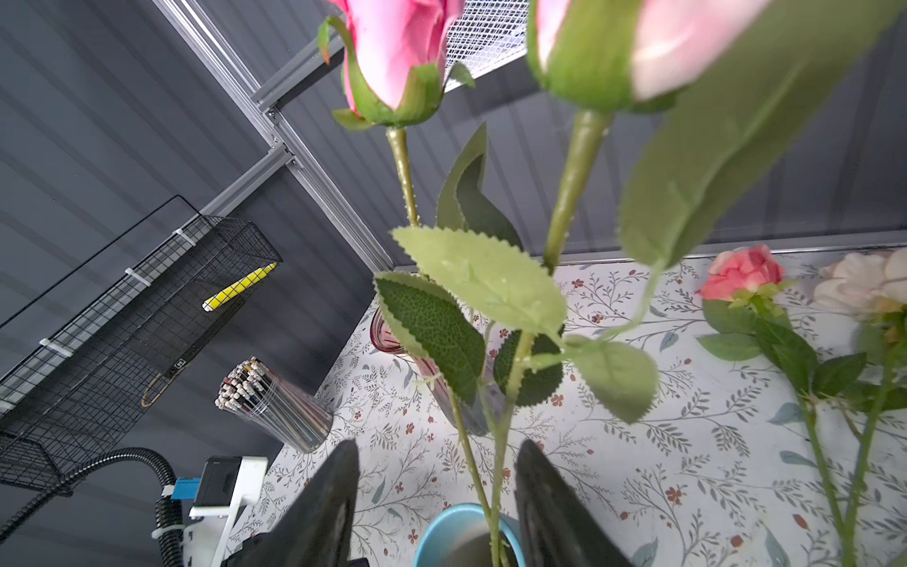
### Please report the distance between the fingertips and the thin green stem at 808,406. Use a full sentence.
The gap between the jaw tips and the thin green stem at 808,406 is about 16.4 inches.

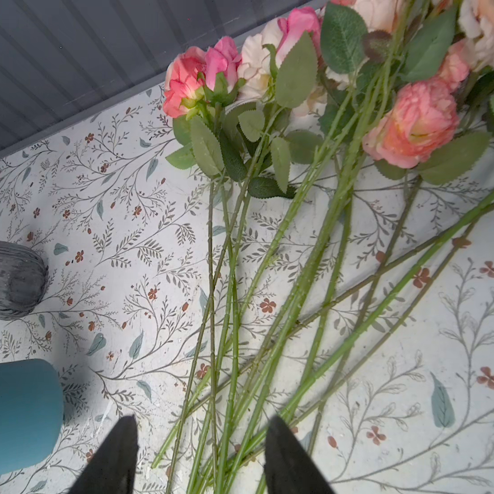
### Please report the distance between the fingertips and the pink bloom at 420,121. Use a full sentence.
The gap between the jaw tips and the pink bloom at 420,121 is about 10.5 inches.

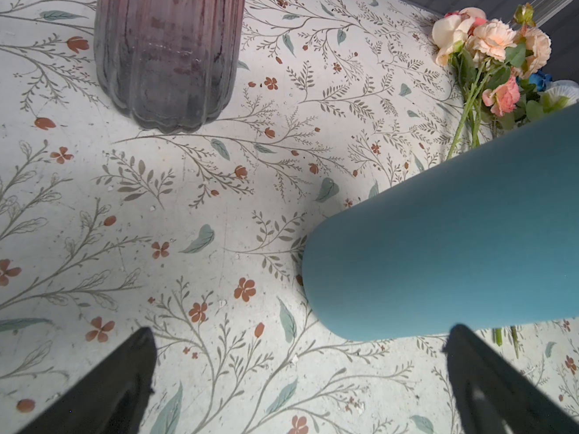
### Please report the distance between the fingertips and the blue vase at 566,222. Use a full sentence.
The gap between the jaw tips and the blue vase at 566,222 is about 3.8 inches.

